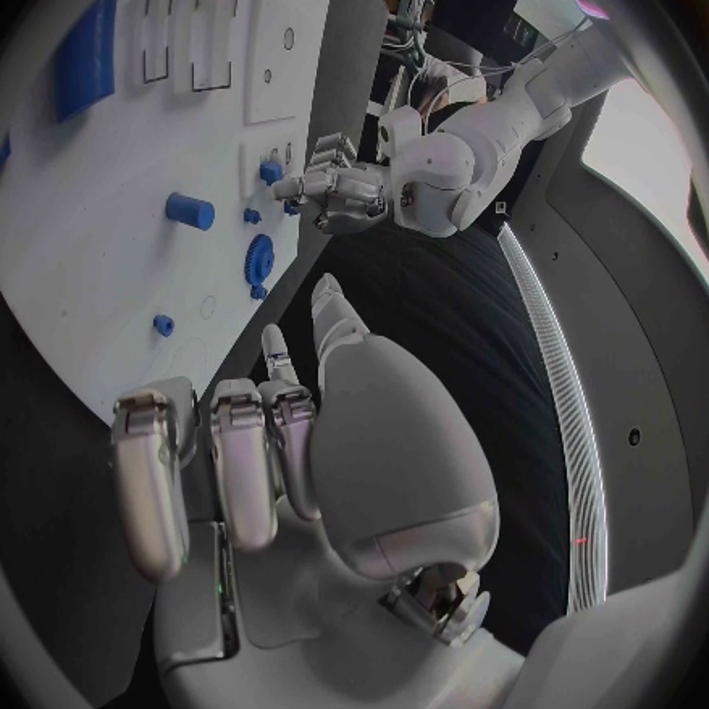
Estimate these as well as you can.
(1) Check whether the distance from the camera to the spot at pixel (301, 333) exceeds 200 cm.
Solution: nope
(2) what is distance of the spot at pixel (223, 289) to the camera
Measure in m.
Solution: 0.22 m
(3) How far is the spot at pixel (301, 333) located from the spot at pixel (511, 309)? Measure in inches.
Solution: 66 in
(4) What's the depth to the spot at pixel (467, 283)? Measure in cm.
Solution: 144 cm
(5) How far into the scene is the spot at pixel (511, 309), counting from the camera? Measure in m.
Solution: 1.51 m
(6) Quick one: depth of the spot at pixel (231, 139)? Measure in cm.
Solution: 14 cm
